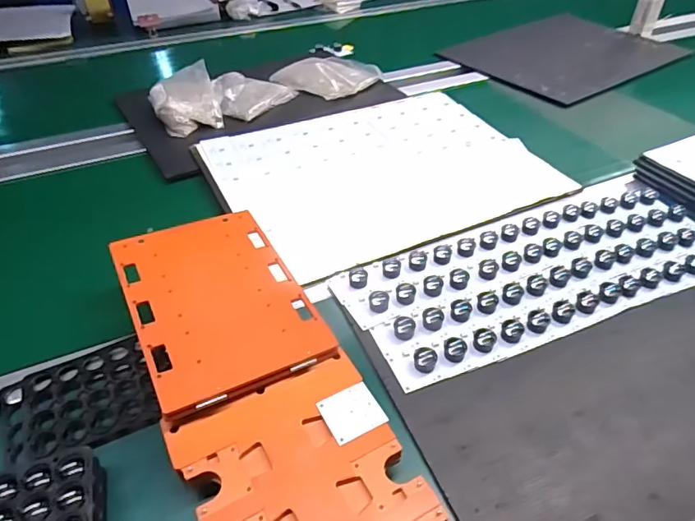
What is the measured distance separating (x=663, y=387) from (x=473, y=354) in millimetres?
182

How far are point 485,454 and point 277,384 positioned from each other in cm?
19.0

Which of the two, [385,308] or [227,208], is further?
[227,208]

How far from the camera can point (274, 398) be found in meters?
0.432

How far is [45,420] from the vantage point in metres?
0.440

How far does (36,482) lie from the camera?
373 millimetres

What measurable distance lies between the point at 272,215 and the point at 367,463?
1.252 feet

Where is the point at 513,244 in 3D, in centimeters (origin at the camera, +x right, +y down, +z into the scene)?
(20.7, -2.0, 62.2)

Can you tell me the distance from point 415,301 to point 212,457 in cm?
26.6

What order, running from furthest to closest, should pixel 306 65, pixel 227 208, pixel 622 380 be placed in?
pixel 306 65 → pixel 227 208 → pixel 622 380

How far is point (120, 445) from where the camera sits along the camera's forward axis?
0.433 m

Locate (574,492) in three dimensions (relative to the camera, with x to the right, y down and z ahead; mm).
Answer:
(183, 187, 402)

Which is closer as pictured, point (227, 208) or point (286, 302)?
point (286, 302)

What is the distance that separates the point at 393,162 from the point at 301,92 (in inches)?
10.94

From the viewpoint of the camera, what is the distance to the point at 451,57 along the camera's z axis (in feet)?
3.734

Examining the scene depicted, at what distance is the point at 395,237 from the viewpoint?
2.117ft

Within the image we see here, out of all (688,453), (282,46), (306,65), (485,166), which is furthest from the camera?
(282,46)

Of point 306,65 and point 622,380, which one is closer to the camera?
point 622,380

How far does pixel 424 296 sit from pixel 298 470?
245 millimetres

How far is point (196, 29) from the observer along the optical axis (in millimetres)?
1303

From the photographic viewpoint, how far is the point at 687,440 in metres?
0.433

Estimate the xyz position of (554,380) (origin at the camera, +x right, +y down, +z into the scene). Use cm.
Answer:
(19.8, 11.5, 47.5)

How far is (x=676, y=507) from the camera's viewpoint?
38.6 centimetres
